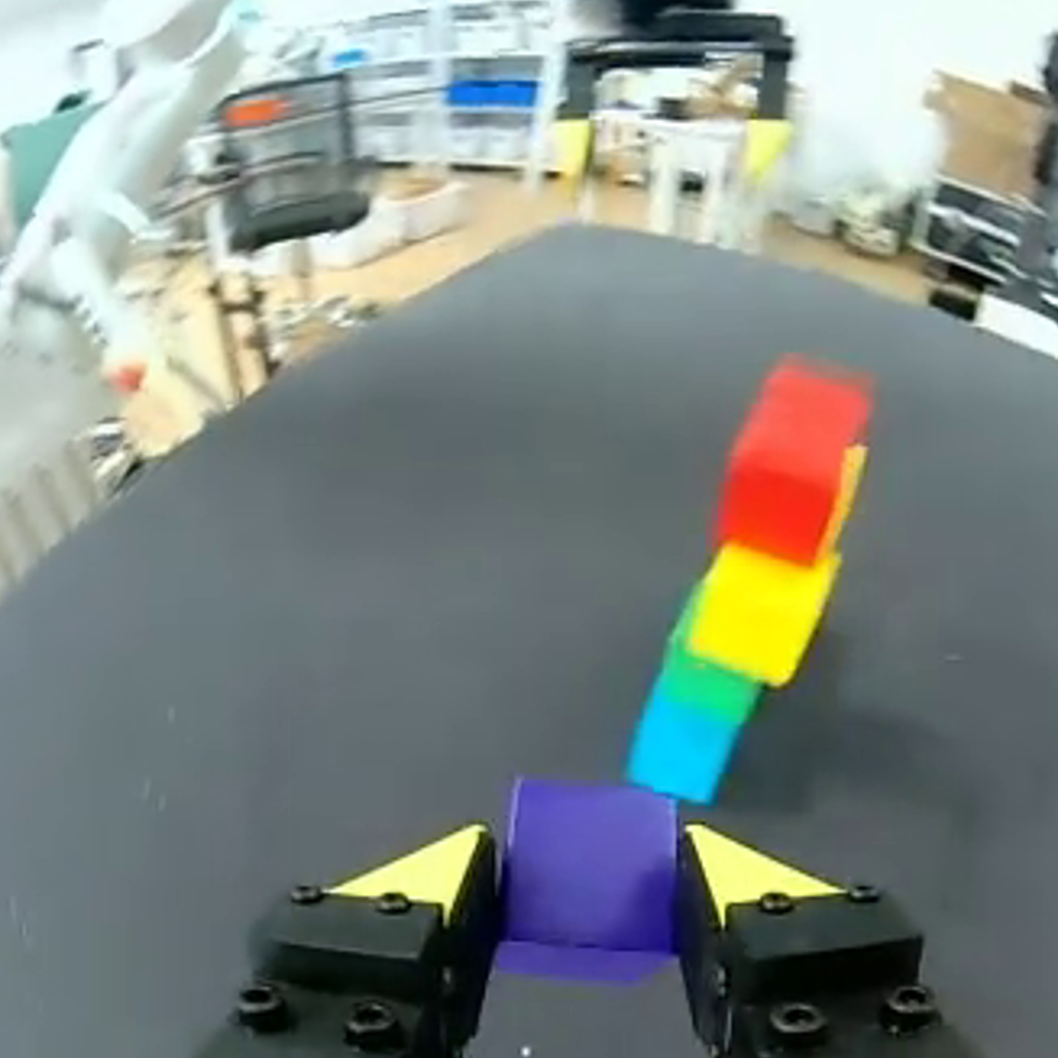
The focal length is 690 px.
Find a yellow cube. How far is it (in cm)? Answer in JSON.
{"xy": [758, 603], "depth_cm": 18.2}
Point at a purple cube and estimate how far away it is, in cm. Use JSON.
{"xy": [593, 852], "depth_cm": 10.5}
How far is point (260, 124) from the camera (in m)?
1.858
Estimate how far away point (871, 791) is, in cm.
23.4
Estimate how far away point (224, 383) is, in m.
1.850
